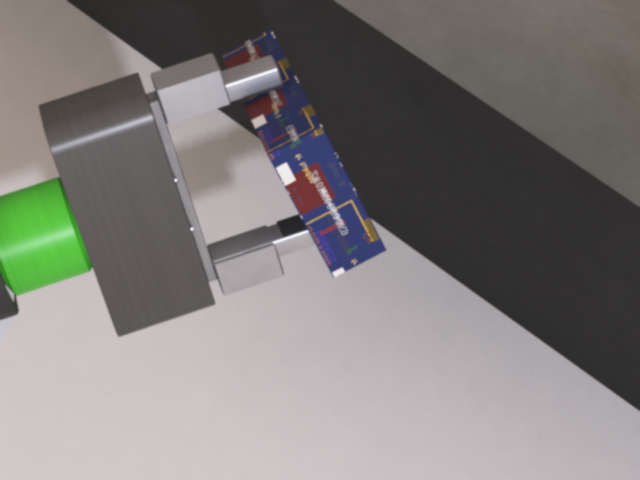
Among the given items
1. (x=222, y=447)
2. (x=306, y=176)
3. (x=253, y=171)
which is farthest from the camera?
(x=253, y=171)

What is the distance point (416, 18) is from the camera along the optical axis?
266.9 cm

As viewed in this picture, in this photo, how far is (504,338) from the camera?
5.235ft

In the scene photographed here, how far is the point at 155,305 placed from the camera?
131.5 cm

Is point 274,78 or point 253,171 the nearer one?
point 274,78

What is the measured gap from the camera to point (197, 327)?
63.33 inches

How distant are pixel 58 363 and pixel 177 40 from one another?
0.875 feet

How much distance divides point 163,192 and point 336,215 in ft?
0.351

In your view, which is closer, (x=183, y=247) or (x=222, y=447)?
(x=183, y=247)

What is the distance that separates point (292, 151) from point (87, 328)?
1.403 ft

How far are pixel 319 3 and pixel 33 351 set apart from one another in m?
0.342

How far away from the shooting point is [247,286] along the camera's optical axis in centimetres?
133.8

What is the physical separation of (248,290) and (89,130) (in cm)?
38.5

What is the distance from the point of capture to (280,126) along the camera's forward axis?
49.31 inches

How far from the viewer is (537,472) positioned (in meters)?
1.541

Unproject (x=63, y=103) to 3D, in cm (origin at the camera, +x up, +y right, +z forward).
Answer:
(8.1, -15.2, 128.6)

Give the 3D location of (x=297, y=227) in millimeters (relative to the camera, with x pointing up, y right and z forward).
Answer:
(8, -14, 1338)

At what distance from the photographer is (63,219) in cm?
128.3

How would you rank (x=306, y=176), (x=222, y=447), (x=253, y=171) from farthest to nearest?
(x=253, y=171), (x=222, y=447), (x=306, y=176)

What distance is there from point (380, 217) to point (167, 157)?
1.204 feet

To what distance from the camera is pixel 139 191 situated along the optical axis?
1280 mm

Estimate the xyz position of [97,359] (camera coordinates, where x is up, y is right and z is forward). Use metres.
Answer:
(-0.088, -0.163, 1.598)
